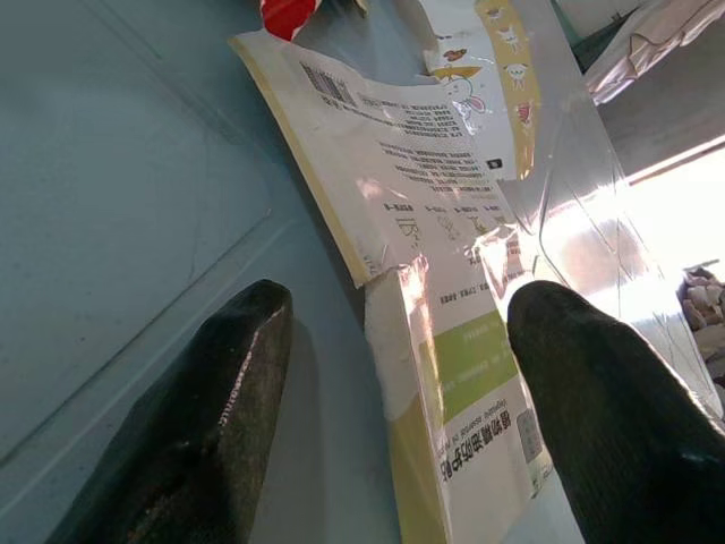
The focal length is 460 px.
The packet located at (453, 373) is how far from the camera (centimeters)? around 11.4 cm
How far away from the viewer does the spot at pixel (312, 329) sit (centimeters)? around 11.4 cm
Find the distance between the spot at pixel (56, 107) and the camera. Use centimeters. around 9.4 cm
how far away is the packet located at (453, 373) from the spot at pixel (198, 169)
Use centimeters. around 7.9 cm
